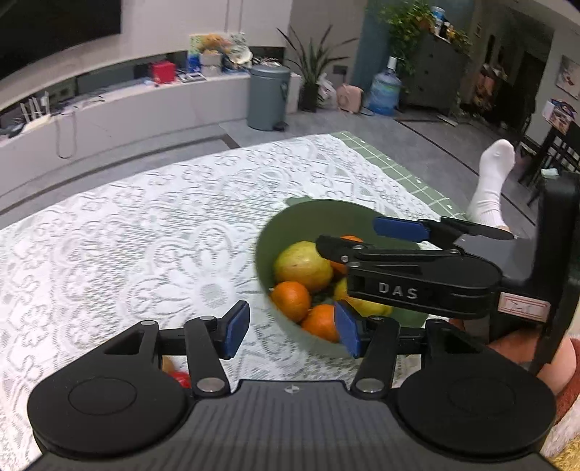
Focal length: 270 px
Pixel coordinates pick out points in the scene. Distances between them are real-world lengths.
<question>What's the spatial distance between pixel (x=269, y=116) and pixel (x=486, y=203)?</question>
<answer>roughly 1.42 m</answer>
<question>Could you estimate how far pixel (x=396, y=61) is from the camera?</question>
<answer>Depth: 2.01 m.</answer>
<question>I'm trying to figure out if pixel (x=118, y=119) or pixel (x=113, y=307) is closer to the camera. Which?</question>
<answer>Looks like pixel (x=113, y=307).</answer>
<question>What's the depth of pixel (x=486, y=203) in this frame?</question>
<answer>It's 0.44 m away.</answer>
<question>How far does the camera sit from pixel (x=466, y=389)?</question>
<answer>Roughly 0.05 m.</answer>
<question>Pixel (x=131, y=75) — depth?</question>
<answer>Close to 1.28 m.</answer>
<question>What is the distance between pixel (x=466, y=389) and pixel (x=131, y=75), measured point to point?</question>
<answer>Around 1.99 m, point to point.</answer>
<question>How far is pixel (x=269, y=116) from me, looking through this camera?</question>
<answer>I'd say 1.55 m.</answer>
